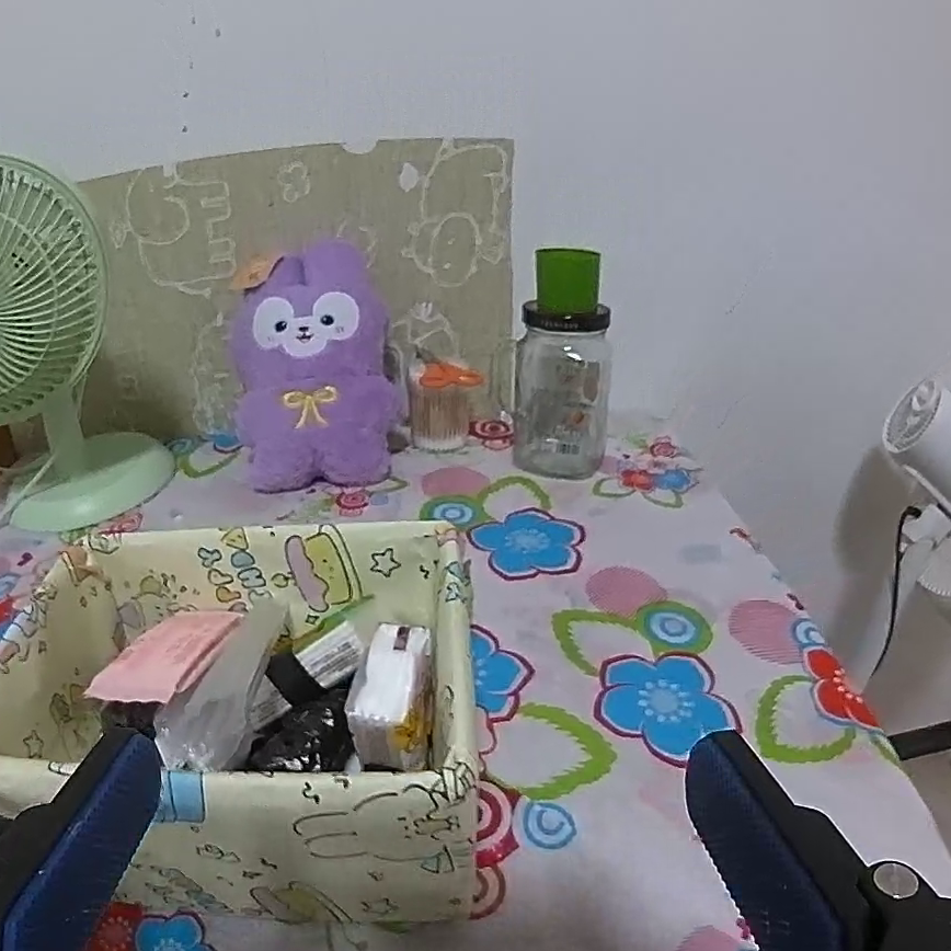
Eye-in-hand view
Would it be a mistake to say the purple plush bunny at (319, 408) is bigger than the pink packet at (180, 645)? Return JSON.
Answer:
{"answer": "no"}
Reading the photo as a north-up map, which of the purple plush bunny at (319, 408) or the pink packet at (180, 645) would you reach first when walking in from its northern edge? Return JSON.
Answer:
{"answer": "the purple plush bunny"}
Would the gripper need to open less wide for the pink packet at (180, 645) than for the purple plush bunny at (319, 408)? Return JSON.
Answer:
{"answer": "yes"}
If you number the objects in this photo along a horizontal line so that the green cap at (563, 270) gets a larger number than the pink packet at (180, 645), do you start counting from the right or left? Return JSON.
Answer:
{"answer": "left"}
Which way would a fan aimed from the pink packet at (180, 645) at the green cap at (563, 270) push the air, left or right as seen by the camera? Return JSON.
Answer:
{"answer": "right"}
